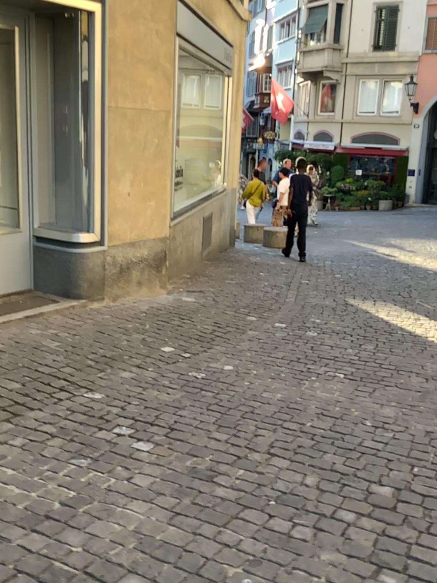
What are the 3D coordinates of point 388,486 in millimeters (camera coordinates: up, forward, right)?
(-833, 2971, 726)

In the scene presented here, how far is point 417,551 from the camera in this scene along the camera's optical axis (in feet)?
8.08

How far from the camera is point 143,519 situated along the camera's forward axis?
254 cm

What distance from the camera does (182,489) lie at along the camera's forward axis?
110 inches

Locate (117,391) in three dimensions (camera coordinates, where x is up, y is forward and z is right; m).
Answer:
(-0.56, 3.87, -0.56)

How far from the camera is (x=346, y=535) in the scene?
2.54 meters

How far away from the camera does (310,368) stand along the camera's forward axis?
4590mm

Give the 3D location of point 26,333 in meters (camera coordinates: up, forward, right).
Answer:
(-0.29, 4.85, -1.35)

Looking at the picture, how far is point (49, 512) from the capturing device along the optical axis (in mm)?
2536

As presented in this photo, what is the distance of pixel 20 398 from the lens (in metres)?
3.65

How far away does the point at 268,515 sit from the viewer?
265cm

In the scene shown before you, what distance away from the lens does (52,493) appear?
2.68 m
